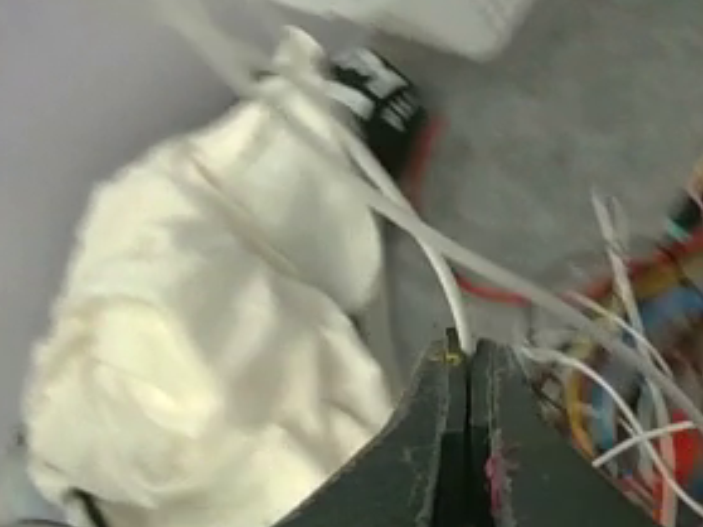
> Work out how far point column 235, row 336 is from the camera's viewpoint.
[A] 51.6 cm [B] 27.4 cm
[A] 51.6 cm
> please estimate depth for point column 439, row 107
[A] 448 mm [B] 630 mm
[B] 630 mm
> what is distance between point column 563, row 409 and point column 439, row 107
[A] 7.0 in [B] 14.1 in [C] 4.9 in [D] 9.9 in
[D] 9.9 in
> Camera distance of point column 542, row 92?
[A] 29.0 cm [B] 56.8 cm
[B] 56.8 cm
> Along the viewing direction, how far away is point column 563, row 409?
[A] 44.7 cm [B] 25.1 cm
[A] 44.7 cm
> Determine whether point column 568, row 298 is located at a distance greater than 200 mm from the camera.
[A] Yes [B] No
[A] Yes
